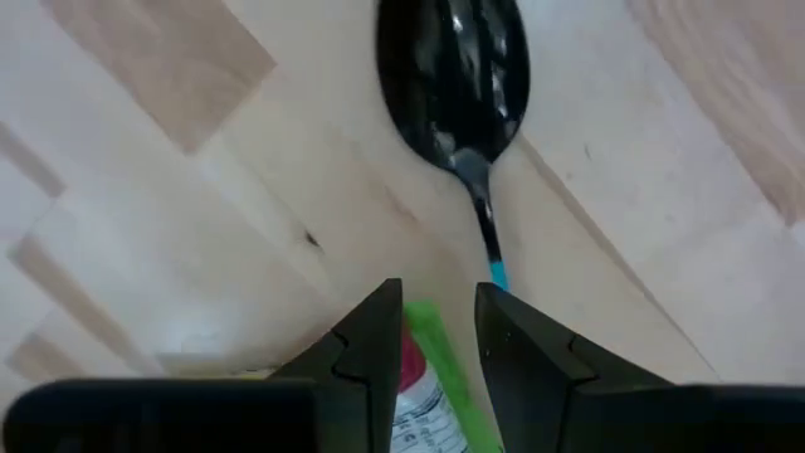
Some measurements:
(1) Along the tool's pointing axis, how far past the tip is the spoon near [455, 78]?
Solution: Estimated 28 mm.
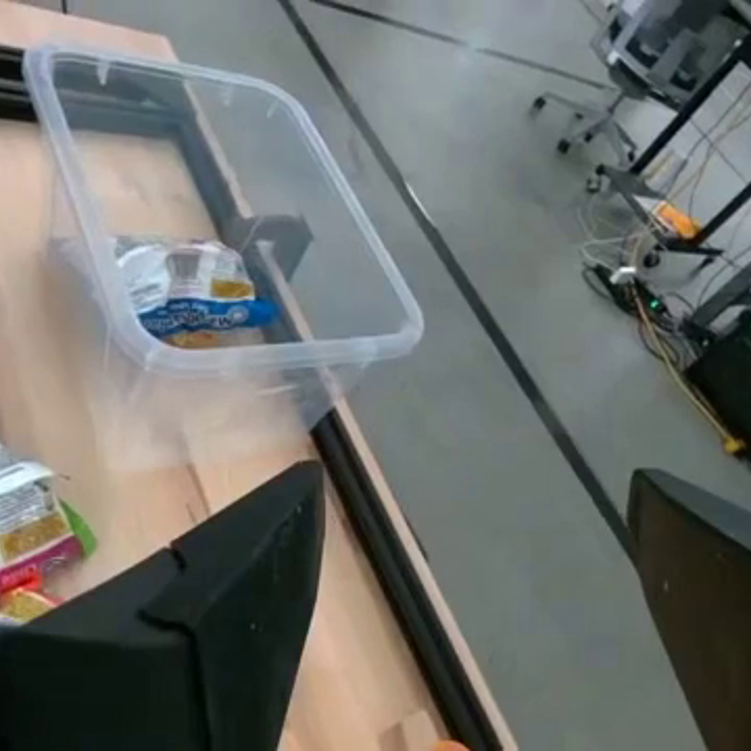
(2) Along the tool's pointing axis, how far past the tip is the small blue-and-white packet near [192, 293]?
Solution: Estimated 379 mm.
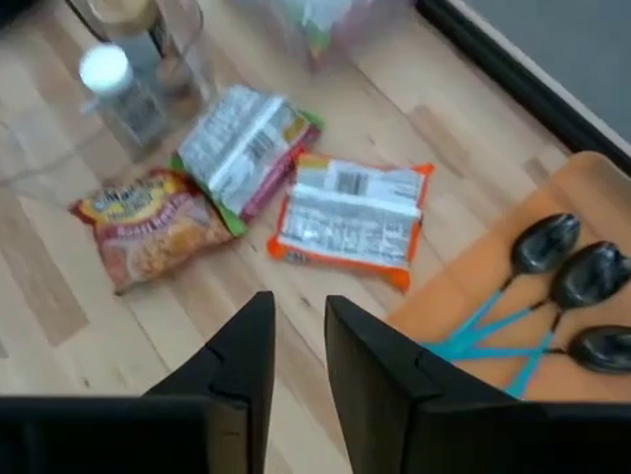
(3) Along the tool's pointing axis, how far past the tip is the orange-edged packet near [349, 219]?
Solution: Estimated 295 mm.
